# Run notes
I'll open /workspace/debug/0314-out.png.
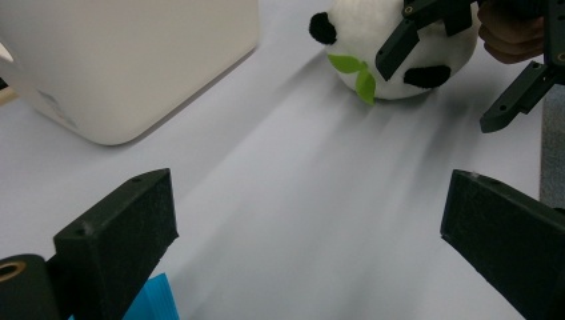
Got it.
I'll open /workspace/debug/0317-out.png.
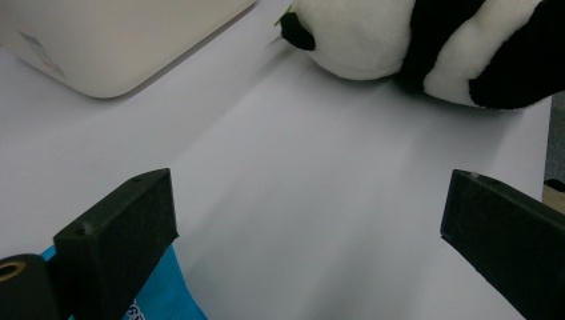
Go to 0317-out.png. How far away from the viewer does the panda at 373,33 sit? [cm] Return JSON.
{"estimate_cm": 21.6}
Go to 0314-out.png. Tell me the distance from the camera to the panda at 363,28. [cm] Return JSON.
{"estimate_cm": 23.8}
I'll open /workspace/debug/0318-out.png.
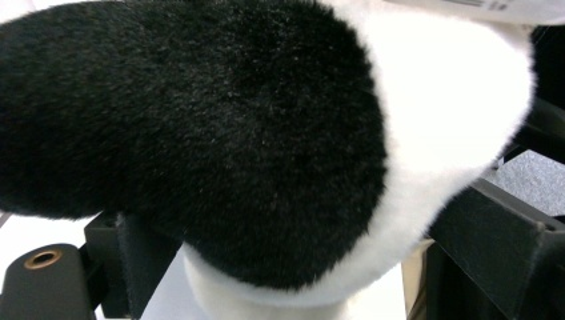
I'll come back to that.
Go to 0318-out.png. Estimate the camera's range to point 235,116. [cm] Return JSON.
{"estimate_cm": 6.9}
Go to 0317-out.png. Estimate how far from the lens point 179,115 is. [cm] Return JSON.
{"estimate_cm": 24.7}
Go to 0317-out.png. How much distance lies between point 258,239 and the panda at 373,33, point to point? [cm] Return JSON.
{"estimate_cm": 17.1}
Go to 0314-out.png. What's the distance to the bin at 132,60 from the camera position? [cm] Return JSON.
{"estimate_cm": 23.3}
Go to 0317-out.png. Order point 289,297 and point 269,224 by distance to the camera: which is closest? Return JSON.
{"estimate": "point 289,297"}
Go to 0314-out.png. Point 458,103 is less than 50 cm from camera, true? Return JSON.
{"estimate": true}
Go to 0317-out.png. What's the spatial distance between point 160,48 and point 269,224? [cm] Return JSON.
{"estimate_cm": 18.9}
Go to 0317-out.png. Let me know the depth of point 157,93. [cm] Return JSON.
{"estimate_cm": 26.2}
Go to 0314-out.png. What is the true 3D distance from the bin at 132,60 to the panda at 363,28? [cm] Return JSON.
{"estimate_cm": 19.0}
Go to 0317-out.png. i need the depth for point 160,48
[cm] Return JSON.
{"estimate_cm": 25.9}
